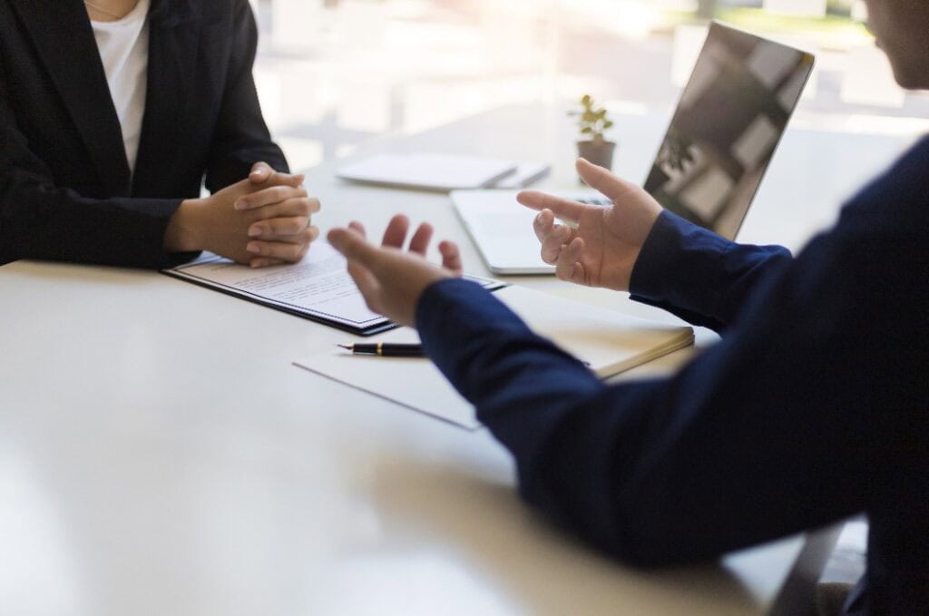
What depth does the camera see the open laptop near <686, 155> at?
=> 5.7 ft
Which is at less depth: the spot at <183, 147> or the black pen?
=> The black pen
Tell me the distance between the camera and the document on clipboard.
=> 4.7 ft
Quick one: depth of the spot at <748, 104>?
=> 5.3 ft
